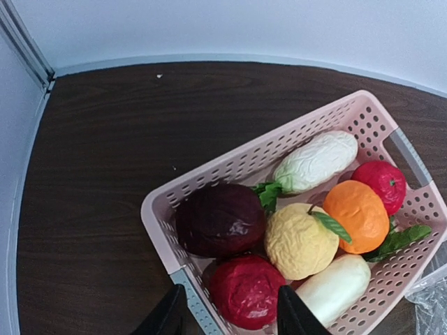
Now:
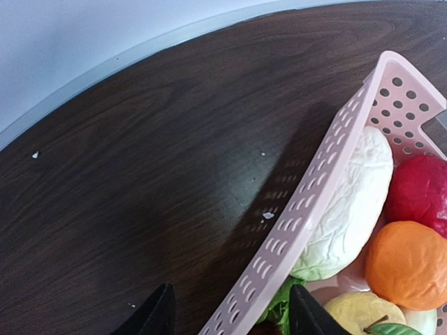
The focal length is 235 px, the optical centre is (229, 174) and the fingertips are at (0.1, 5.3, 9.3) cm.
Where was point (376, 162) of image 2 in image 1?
[341, 142]
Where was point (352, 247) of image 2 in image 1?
[314, 172]
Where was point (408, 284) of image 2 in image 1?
[343, 204]
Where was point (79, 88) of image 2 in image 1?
[193, 59]
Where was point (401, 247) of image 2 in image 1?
[343, 186]
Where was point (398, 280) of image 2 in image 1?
[337, 202]
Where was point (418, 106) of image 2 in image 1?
[380, 127]
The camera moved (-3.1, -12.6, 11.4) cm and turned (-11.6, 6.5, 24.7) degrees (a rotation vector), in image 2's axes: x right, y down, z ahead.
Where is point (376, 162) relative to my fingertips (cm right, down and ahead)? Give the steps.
In image 1: (341, 142)
Lens distortion: too large to triangulate
Depth by eye ≈ 13.5 cm
Right of the camera ≈ 9.7 cm
Down from the camera ≈ -0.8 cm
Offset = (right, down, depth) − fingertips = (9.7, -0.8, 13.5) − (0.1, 5.3, 9.3) = (9.6, -6.1, 4.2) cm
If I closed now, would that point be between the fingertips? no
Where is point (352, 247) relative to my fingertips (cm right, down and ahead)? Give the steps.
In image 1: (314, 172)
Lens distortion: too large to triangulate
Depth by eye ≈ 12.6 cm
Right of the camera ≈ 7.5 cm
Down from the camera ≈ 4.5 cm
Offset = (right, down, depth) − fingertips = (7.5, 4.5, 12.6) − (0.1, 5.3, 9.3) = (7.4, -0.8, 3.3) cm
If I closed now, would that point be between the fingertips? no
